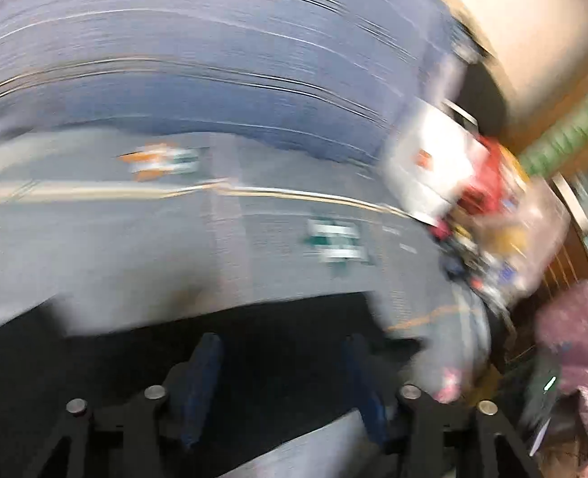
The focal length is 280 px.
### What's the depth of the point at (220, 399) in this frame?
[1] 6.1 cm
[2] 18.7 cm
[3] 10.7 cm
2

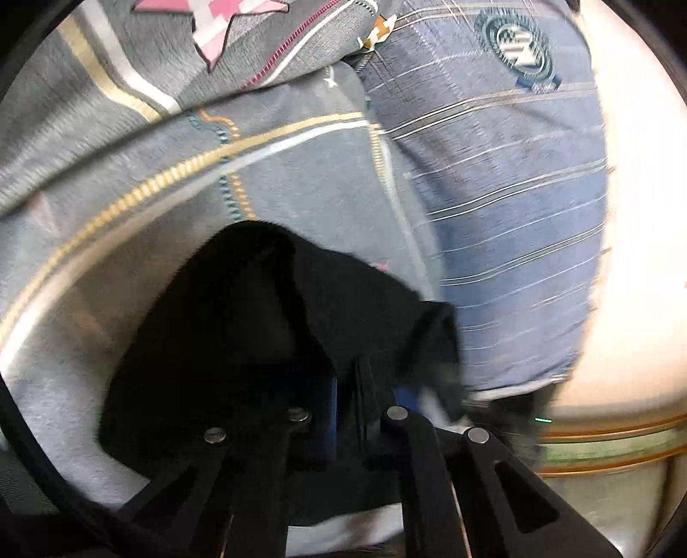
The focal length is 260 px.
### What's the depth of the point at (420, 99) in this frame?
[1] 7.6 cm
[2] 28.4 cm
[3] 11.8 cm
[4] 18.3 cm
2

